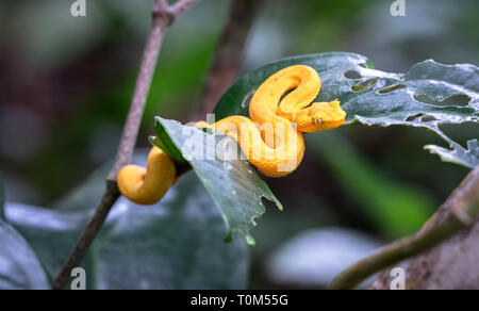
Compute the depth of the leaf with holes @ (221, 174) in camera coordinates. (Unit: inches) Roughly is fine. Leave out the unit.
15
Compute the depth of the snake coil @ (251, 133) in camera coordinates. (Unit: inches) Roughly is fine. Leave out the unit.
19
